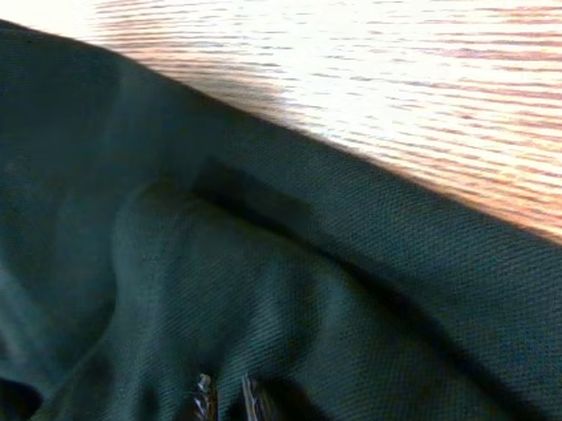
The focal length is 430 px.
Before approaching the black fabric at pixel <161, 243>, the arm must first move 1.9 centimetres left and 2.6 centimetres up.
Projected onto the approach axis, the distance from the fingertips to the black fabric at pixel <161, 243> comes to 2.4 centimetres.
